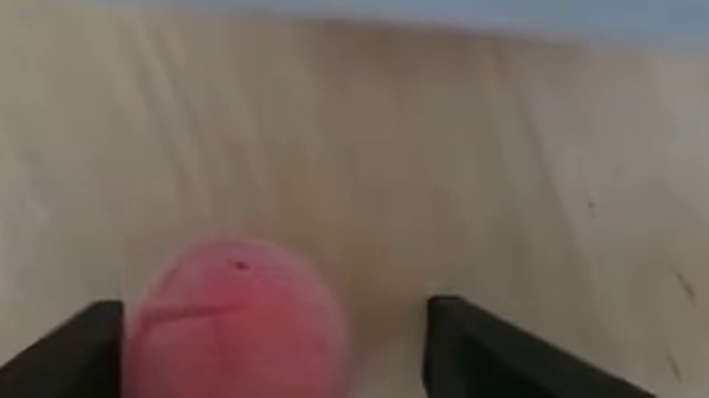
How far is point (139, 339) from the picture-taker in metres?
0.088

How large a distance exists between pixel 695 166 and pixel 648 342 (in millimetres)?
23

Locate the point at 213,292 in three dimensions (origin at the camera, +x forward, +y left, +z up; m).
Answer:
(0.089, 0.016, -0.011)

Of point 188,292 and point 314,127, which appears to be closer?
point 188,292

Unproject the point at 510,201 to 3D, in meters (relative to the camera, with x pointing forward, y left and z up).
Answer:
(0.112, -0.020, 0.000)

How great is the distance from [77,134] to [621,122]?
0.073m

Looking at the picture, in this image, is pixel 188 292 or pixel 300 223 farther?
pixel 300 223

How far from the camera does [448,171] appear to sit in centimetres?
11.1

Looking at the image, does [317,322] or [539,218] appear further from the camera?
[539,218]

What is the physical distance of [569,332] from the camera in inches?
4.44

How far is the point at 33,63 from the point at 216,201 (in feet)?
0.110

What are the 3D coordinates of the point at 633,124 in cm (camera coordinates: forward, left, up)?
(11.1, -3.5, 1.0)

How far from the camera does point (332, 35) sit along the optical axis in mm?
110

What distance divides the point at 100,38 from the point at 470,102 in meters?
0.052

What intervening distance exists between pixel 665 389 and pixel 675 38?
4.5 centimetres

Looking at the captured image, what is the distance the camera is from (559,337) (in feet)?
0.370

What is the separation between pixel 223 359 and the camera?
87 millimetres

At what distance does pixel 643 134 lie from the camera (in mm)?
112

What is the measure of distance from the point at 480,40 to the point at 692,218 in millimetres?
35

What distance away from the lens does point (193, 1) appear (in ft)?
0.357

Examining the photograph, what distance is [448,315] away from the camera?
102mm
